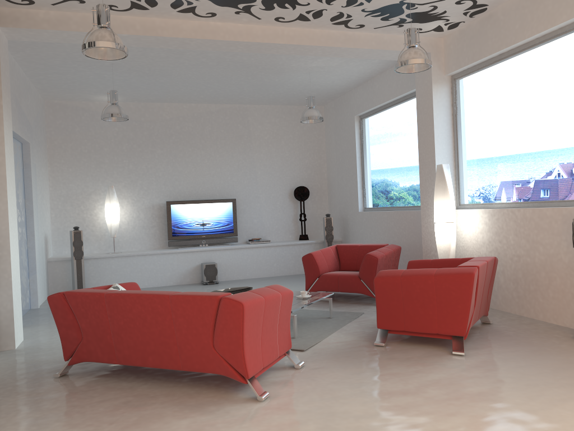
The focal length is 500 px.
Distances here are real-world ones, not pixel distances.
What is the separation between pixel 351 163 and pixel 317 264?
3251 mm

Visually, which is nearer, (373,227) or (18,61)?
(18,61)

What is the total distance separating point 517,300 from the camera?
18.4 feet

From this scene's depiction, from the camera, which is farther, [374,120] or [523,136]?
[374,120]

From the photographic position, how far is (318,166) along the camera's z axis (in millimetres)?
10724

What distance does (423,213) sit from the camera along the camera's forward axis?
22.8 ft

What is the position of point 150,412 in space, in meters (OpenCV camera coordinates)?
(-0.91, 1.31, 3.31)

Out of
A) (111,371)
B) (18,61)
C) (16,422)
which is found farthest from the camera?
(18,61)

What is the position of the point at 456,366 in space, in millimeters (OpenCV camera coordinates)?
(1340, 1198, 3942)

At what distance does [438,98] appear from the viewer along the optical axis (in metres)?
6.65

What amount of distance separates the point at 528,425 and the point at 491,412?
0.24 metres

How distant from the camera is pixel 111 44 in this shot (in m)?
4.10

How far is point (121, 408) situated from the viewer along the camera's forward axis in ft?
11.1

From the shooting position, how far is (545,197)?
5.32m

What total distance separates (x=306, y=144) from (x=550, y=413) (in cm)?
820

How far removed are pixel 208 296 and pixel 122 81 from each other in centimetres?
578

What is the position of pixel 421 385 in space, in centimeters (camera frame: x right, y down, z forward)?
(97, 122, 356)

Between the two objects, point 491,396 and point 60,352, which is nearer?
point 491,396

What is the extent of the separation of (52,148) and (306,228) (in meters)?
5.19

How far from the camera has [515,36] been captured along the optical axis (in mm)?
5446

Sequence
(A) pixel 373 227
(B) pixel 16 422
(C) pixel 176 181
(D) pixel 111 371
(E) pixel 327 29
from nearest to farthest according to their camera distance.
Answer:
(B) pixel 16 422, (D) pixel 111 371, (E) pixel 327 29, (A) pixel 373 227, (C) pixel 176 181

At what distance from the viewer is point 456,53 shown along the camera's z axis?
643 cm

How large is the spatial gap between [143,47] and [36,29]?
59.6 inches
